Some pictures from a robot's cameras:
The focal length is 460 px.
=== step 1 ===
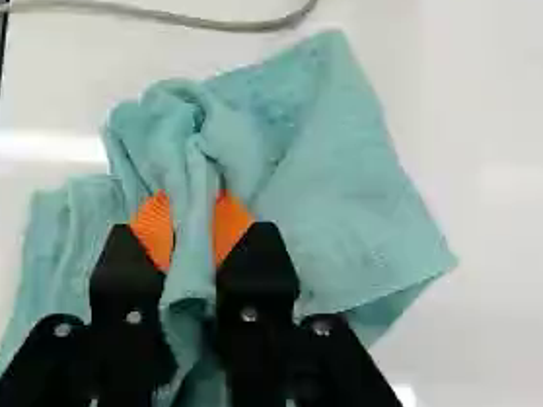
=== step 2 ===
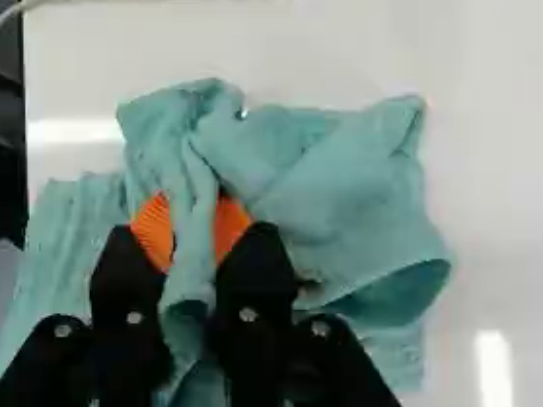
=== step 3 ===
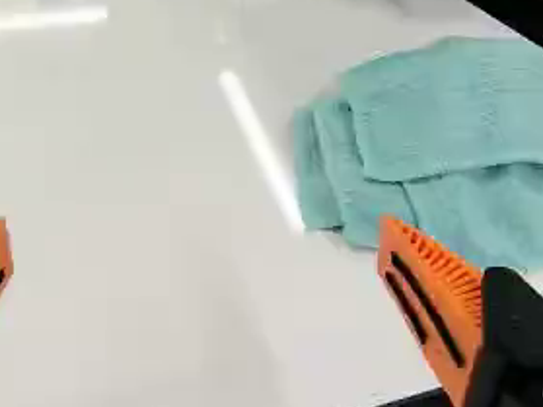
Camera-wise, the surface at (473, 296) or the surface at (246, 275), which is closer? surface at (473, 296)
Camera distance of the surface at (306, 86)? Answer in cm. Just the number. 40.1
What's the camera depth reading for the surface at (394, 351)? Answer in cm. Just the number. 25.2
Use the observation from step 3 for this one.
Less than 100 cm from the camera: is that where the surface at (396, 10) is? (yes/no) Yes
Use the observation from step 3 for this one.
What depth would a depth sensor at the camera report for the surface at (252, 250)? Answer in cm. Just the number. 27.7
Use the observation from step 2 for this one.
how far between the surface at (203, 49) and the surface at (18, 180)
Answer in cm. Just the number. 50.5
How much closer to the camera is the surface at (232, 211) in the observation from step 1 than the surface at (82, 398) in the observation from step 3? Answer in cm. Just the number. 4.0
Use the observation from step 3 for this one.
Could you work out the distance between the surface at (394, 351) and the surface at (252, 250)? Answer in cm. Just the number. 8.5
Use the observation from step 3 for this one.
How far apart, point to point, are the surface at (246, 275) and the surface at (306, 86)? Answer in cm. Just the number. 19.9
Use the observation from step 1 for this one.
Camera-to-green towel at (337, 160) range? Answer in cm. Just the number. 20.9
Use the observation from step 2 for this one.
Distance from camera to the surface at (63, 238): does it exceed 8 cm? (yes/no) Yes
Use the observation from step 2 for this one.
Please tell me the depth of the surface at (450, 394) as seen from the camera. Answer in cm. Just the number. 23.1
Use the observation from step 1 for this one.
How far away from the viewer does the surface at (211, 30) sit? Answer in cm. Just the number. 22.7
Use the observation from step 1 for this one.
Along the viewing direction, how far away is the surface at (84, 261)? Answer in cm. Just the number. 18.8
